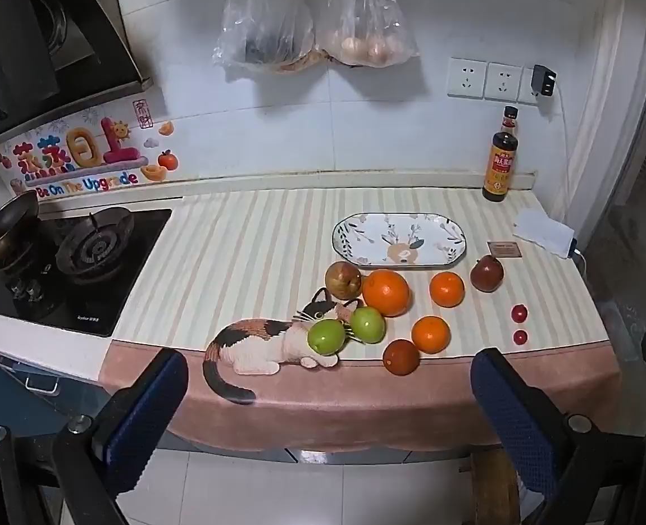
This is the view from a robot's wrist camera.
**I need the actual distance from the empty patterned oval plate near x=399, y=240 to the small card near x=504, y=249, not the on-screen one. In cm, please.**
The distance is about 23.9 centimeters.

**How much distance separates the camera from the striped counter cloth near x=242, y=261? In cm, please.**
Roughly 71.5 centimeters.

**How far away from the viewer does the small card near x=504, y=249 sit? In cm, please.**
Roughly 68.2 centimeters.

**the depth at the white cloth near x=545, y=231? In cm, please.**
Close to 68.3 centimeters.

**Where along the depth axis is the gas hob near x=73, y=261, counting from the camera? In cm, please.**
The depth is 71.6 centimeters.

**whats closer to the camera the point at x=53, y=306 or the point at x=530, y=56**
The point at x=530, y=56 is in front.

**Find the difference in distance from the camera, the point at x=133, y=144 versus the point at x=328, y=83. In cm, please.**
By about 11.8 centimeters.

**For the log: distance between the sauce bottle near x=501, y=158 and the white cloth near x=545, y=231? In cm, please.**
About 20.1 centimeters, straight-line.

